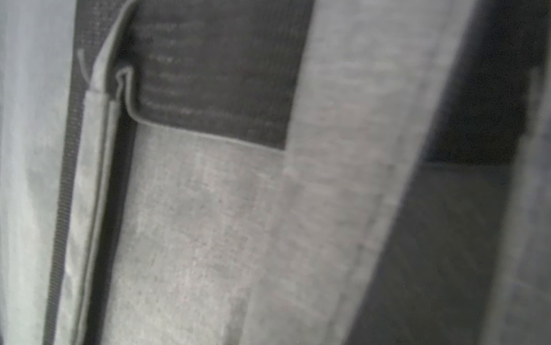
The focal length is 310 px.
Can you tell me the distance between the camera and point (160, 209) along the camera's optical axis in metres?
0.097

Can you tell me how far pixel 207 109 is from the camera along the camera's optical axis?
3.07 inches

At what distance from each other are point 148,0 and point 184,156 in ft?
0.137

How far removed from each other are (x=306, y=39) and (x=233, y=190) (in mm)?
37

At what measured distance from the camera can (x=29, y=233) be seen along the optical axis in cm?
16.2

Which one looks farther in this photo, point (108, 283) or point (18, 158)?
point (18, 158)

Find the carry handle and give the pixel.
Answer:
[361,165]

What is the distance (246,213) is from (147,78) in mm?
47

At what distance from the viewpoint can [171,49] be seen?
0.273 ft

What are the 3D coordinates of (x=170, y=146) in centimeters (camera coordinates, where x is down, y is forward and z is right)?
(-0.7, 9.0, -3.1)

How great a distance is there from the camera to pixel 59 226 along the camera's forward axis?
13.1cm

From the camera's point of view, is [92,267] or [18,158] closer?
[92,267]

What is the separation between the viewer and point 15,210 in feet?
0.597

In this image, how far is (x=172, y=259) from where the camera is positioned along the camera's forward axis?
9.7cm

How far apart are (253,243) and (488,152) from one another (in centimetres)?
5.2

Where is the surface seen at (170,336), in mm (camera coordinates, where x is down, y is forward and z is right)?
(51, 100, -35)

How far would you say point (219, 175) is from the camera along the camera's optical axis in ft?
0.268

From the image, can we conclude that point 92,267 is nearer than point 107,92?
No
